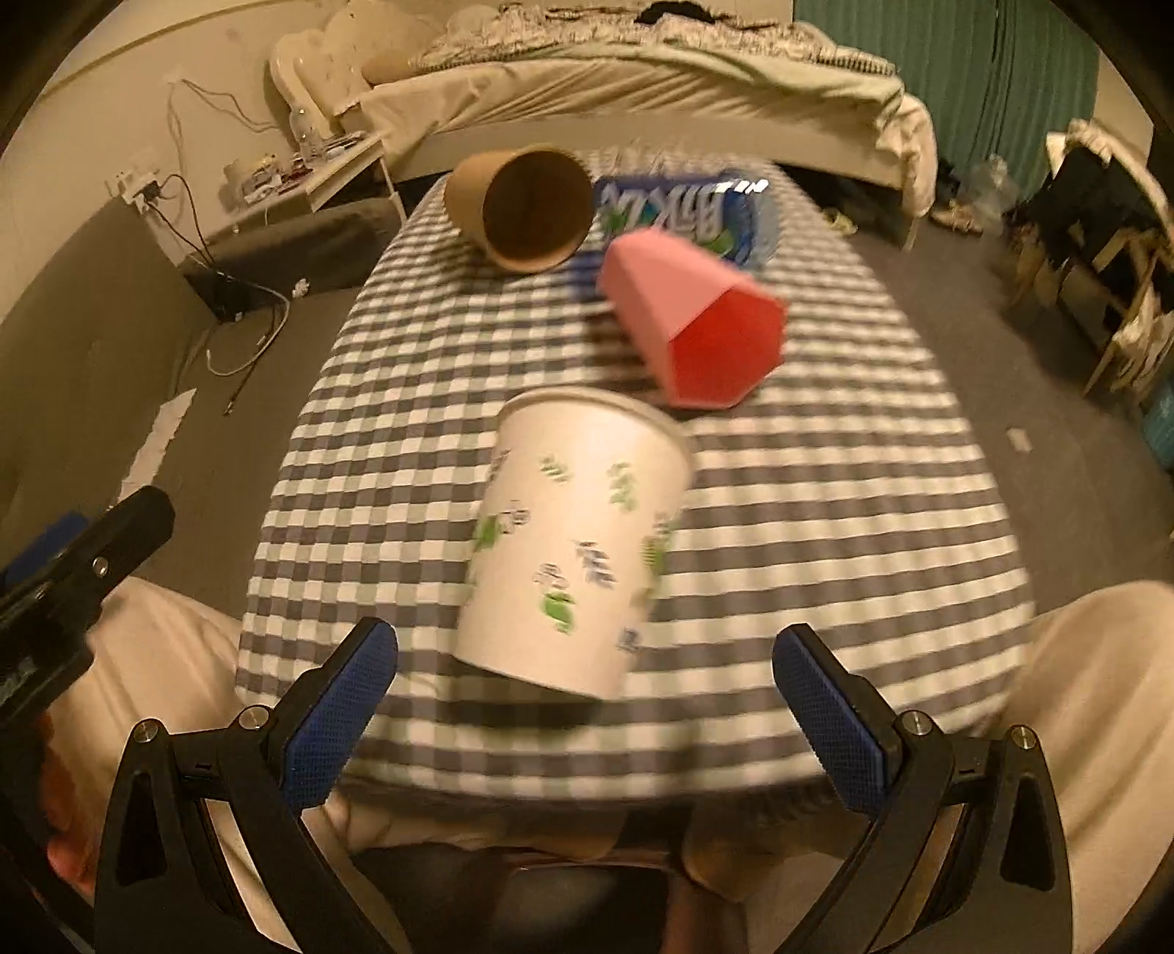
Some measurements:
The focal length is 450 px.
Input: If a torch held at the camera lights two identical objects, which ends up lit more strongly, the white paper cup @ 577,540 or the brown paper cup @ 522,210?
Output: The white paper cup
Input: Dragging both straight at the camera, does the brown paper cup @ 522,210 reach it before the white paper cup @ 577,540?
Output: No
